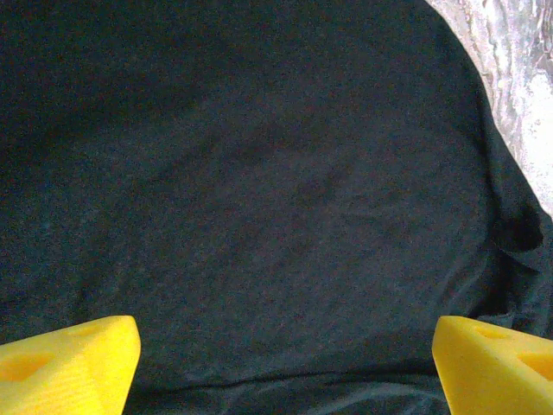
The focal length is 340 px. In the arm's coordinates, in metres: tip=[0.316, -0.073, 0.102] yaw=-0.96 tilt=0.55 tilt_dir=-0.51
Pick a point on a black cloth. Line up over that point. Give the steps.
Black cloth: at (281, 181)
Spot straight below the gripper: (199, 245)
Gap right in the image: about 0.046 m
Gap up in the image: about 0.029 m
Image right, in the arm's axes = (cos(yaw), sin(yaw)) = (cos(-0.96), sin(-0.96)) = (0.574, -0.819)
Image up, in the arm's axes = (-sin(yaw), cos(yaw)) = (0.819, 0.574)
Move = gap right * image right + gap up * image up = 0.046 * (0.574, -0.819) + 0.029 * (0.819, 0.574) = (0.050, -0.021) m
Goal = tip + move = (0.316, -0.073) + (0.050, -0.021) = (0.366, -0.094) m
Length of the move = sqrt(0.050^2 + (-0.021)^2) = 0.054 m
Lined up before the move (within 0.02 m)? 0.054 >= 0.02, so no
